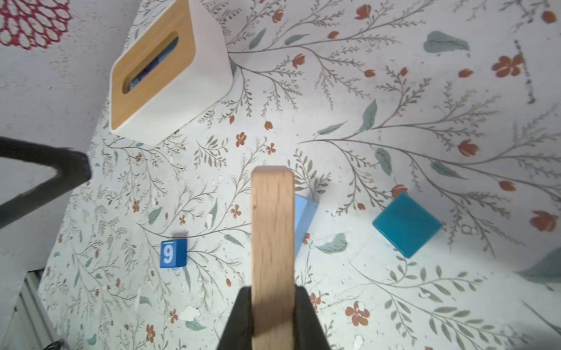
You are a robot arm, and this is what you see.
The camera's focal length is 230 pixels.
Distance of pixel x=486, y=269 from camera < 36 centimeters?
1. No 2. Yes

2

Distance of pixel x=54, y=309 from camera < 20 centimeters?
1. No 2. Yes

1

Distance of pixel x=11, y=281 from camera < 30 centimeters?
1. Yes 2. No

2

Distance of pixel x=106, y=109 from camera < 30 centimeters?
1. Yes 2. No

2

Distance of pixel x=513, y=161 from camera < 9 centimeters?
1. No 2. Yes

1

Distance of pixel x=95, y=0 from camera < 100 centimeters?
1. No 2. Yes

2

